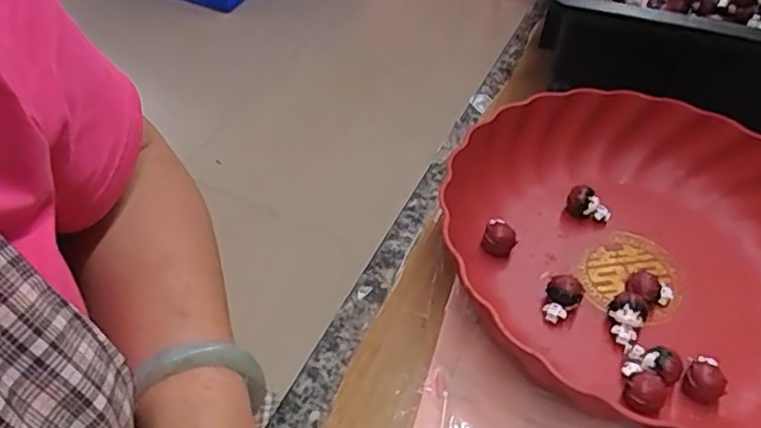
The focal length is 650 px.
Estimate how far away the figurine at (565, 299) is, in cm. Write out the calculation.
Endpoints: (557, 274), (557, 323)
Actual size ~ 2.8 cm
Size in pixels = 323 - 274 = 49 px
Distance from the camera = focal length * actual size / size in pixels = 650 * 2.8 / 49 = 37.1 cm
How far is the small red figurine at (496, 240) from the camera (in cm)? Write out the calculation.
Endpoints: (499, 217), (499, 257)
Actual size ~ 2.4 cm
Size in pixels = 257 - 217 = 40 px
Distance from the camera = focal length * actual size / size in pixels = 650 * 2.4 / 40 = 39.0 cm
